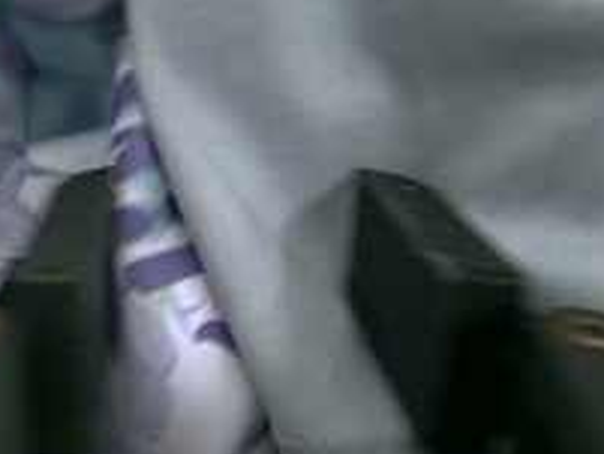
> dist the pale blue crumpled garment at pixel x=467, y=46 to the spot at pixel x=268, y=293? (in centimetres) Number only.
4.7
> Please tell me the depth of the spot at pixel x=292, y=356 as seen from the camera. (in centimetres) Number only.
9.2
> whats closer to the camera the pale blue crumpled garment at pixel x=467, y=46 or the spot at pixel x=43, y=317
spot at pixel x=43, y=317
